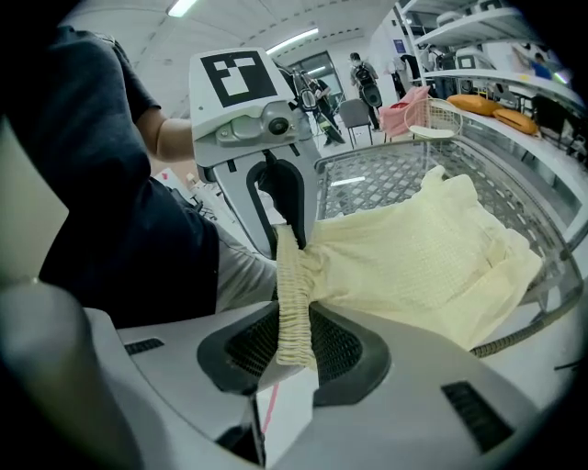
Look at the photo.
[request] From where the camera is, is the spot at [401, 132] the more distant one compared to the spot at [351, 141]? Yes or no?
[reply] No.
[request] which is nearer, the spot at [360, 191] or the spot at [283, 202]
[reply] spot at [283, 202]
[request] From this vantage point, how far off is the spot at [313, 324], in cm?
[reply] 9.4
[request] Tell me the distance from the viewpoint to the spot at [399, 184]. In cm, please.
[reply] 28.5
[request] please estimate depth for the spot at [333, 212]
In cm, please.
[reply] 31.8
